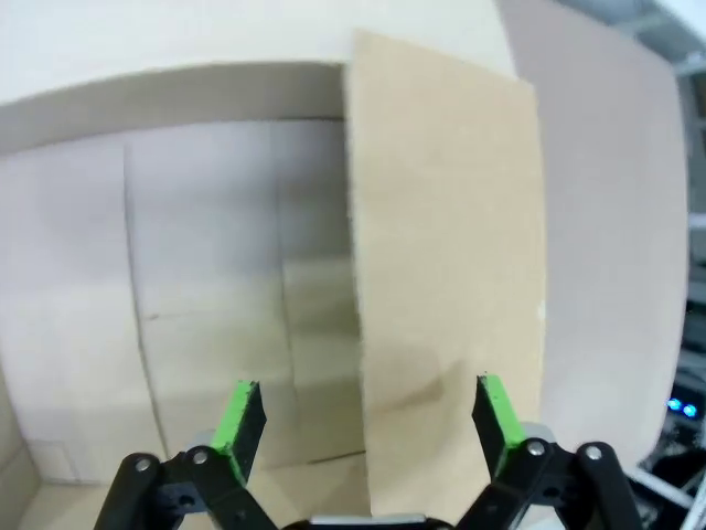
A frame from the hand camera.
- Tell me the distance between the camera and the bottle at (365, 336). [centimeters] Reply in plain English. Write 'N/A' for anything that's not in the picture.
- N/A
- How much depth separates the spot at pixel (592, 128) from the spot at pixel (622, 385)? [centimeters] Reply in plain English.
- Relative to the spot at pixel (592, 128), the spot at pixel (622, 385) is further back by 6.5 cm.
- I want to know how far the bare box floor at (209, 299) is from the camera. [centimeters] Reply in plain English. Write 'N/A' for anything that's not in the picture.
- The bare box floor at (209, 299) is at a depth of 24.8 cm.
